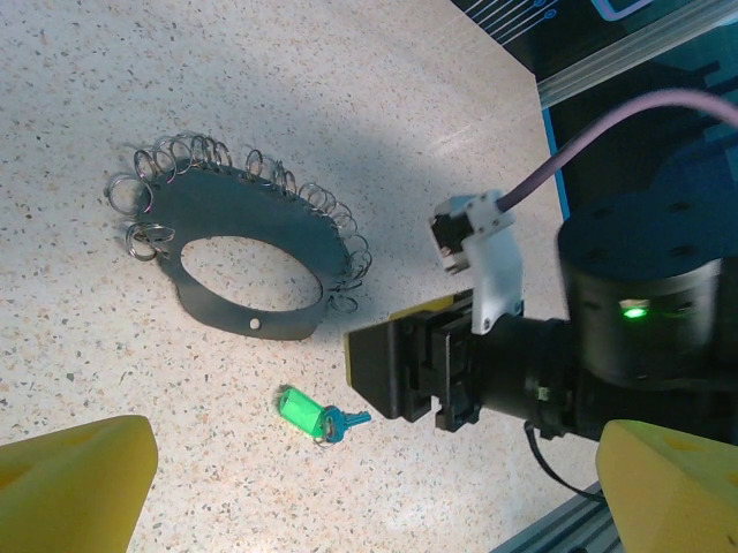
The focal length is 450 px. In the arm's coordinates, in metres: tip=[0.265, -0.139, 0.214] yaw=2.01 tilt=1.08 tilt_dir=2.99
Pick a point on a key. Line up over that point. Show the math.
Key: pixel (333, 425)
Spot straight below the gripper: (90, 436)
Error right in the picture ≈ 0.159 m
Error up in the picture ≈ 0.009 m
Picture right, in the arm's axes = (cos(yaw), sin(yaw)) = (cos(2.01), sin(2.01)) = (-0.425, 0.905)
Picture up, in the arm's axes = (-sin(yaw), cos(yaw)) = (-0.905, -0.425)
Move = error right · picture right + error up · picture up = 0.159 · (-0.425, 0.905) + 0.009 · (-0.905, -0.425) = (-0.076, 0.140) m
Goal = tip + move = (0.265, -0.139) + (-0.076, 0.140) = (0.189, 0.001) m
Distance to move = √((-0.076)² + 0.140²) = 0.159 m
Lined up before moving (within 0.02 m)? 0.159 ≥ 0.02, so no
